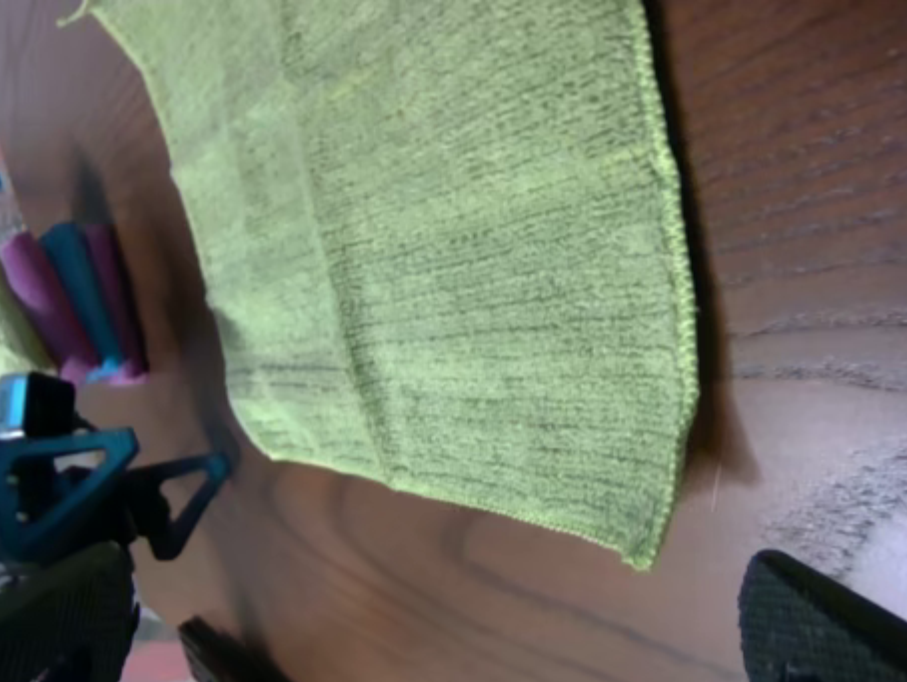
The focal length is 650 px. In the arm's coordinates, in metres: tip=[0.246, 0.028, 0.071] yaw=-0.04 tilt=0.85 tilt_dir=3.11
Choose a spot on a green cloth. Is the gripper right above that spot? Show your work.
Green cloth: pixel (426, 171)
Going straight down, the gripper lands at: (718, 408)
Gap right in the image ≈ -0.102 m
Gap up in the image ≈ 0.040 m
Image right, in the arm's axes = (cos(yaw), sin(yaw)) = (cos(-0.04), sin(-0.04)) = (0.999, -0.040)
Image up, in the arm's axes = (-sin(yaw), cos(yaw)) = (0.040, 0.999)
Move = gap right × image right + gap up × image up = -0.102 × (0.999, -0.040) + 0.040 × (0.040, 0.999) = (-0.100, 0.044) m
Target = tip + move = (0.246, 0.028) + (-0.100, 0.044) = (0.146, 0.072) m
Length of the move = √((-0.100)² + 0.044²) = 0.109 m
Lined up (within 0.02 m)? 0.109 ≥ 0.02, so no
